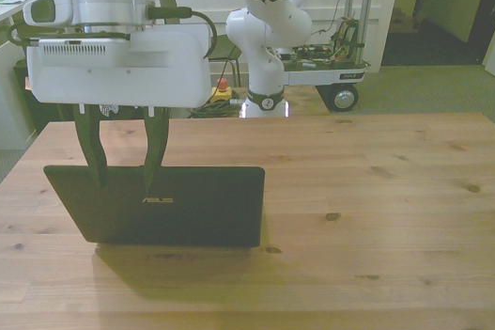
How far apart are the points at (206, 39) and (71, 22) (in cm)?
12.6
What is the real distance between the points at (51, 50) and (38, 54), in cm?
1.3
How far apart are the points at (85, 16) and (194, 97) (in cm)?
12.3
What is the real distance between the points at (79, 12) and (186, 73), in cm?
11.1
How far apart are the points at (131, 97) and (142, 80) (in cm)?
2.2
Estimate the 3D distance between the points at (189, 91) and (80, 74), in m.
0.12
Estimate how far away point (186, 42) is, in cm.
33.9
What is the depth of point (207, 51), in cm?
35.2
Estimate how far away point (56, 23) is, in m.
0.35
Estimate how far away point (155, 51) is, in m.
0.35
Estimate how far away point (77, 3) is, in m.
0.33
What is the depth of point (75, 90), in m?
0.39
